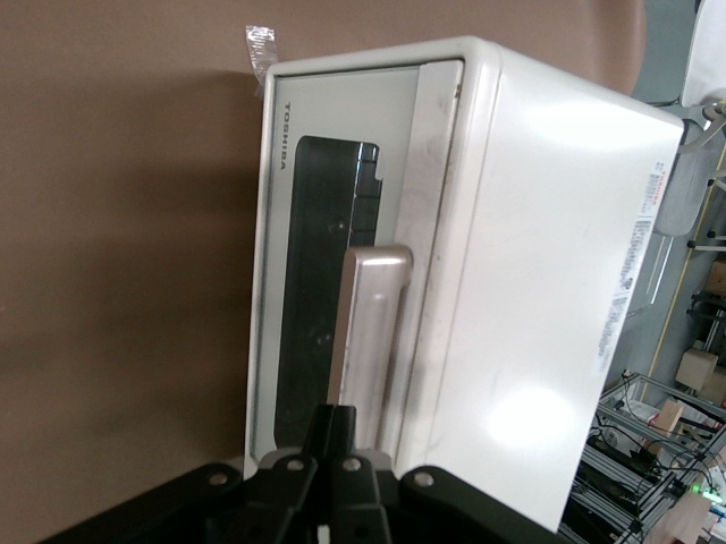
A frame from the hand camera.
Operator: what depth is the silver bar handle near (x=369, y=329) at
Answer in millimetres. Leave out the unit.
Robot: 179
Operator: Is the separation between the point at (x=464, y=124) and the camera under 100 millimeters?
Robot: no
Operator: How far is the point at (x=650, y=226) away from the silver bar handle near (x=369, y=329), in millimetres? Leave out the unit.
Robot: 214
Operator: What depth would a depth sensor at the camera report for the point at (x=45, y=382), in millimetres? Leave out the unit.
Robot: 280
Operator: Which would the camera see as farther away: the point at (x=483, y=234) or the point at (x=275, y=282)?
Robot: point at (x=275, y=282)
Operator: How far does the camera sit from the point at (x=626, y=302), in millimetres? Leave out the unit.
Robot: 294
